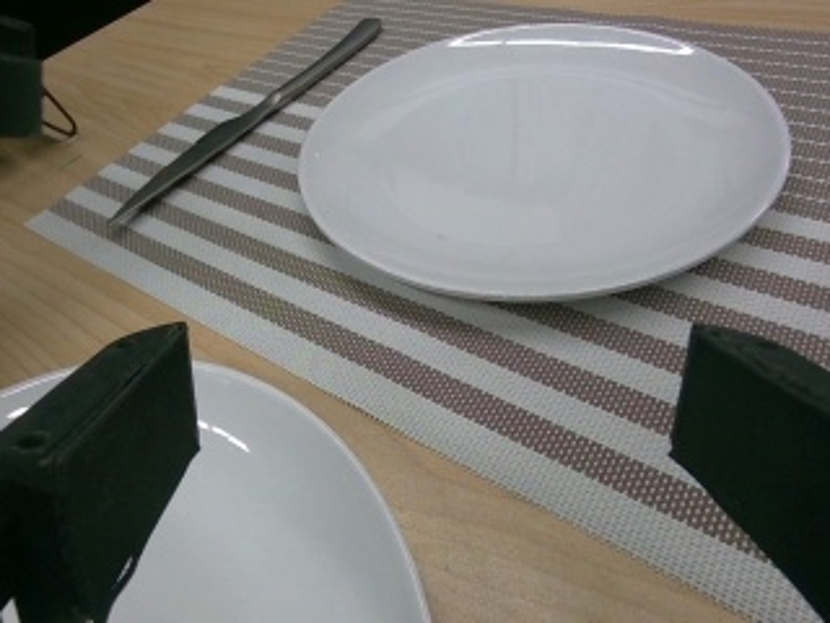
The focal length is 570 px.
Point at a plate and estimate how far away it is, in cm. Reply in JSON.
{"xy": [540, 162], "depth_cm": 25.1}
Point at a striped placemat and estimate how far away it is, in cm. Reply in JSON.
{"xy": [530, 388], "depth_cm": 18.2}
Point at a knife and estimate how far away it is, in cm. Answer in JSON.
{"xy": [224, 136], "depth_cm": 31.0}
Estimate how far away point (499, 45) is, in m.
0.30
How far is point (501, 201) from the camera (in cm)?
23.8
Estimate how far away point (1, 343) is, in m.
0.24
